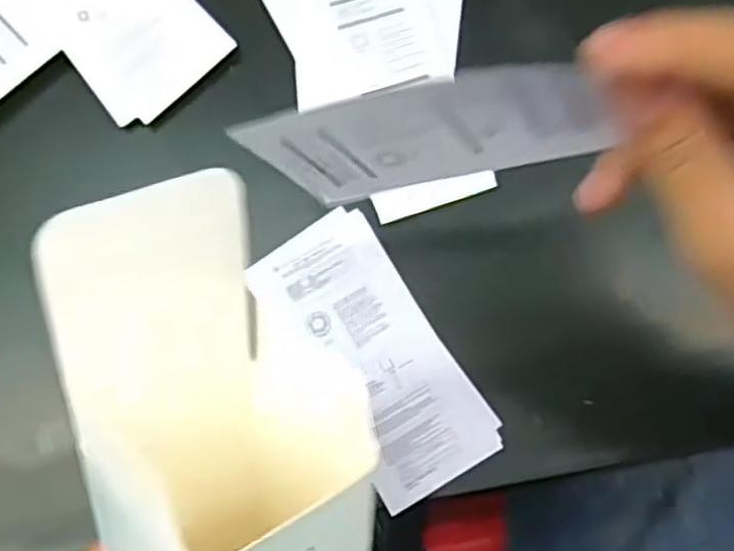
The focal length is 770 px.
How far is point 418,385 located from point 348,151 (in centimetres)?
13.9

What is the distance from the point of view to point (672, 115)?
18.7 cm

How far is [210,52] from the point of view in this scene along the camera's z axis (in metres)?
0.354

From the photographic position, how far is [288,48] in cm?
36.3

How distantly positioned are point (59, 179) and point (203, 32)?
0.307 ft

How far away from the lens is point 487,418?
0.334 m

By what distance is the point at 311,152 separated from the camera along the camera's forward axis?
0.754 feet

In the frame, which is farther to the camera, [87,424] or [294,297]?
[294,297]

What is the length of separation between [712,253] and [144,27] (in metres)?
0.270

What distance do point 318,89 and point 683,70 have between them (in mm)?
214

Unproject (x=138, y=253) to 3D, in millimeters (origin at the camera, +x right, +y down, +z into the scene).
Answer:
(-62, -6, 211)

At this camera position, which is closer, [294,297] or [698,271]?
[698,271]

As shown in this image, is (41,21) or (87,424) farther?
(41,21)

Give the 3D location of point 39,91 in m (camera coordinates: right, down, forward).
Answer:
(-0.148, -0.084, 0.353)

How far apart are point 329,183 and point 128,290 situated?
0.231ft

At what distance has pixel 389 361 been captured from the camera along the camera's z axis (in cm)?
33.9

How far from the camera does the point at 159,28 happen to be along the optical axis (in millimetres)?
355

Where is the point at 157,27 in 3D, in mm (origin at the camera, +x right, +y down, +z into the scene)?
(-96, -114, 355)

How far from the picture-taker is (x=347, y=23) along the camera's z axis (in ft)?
1.188

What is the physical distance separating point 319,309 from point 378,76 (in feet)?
0.372

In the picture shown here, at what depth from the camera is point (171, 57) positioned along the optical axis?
354mm
